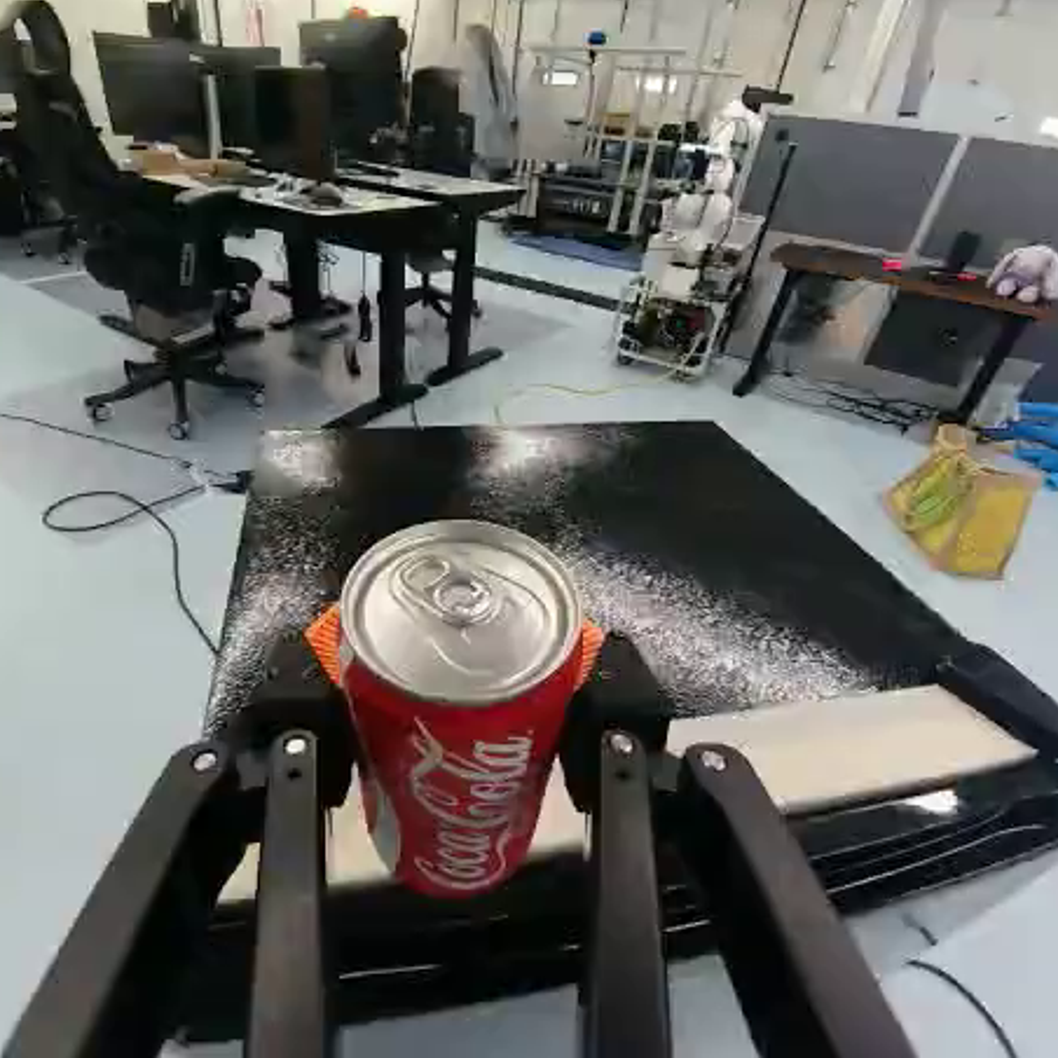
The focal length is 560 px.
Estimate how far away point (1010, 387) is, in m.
2.46
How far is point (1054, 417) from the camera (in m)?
2.46
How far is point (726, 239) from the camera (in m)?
2.81
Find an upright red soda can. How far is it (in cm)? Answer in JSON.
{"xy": [471, 787], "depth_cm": 13.7}
